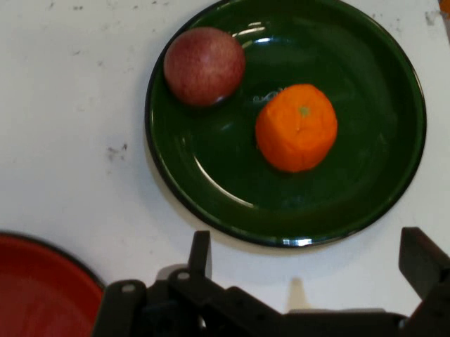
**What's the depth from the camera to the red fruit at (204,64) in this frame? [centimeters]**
32.7 cm

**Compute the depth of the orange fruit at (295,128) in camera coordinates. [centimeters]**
32.0 cm

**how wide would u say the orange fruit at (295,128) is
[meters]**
0.069 m

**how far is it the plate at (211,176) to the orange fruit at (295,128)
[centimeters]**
8.3 cm

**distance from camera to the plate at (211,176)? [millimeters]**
356 mm

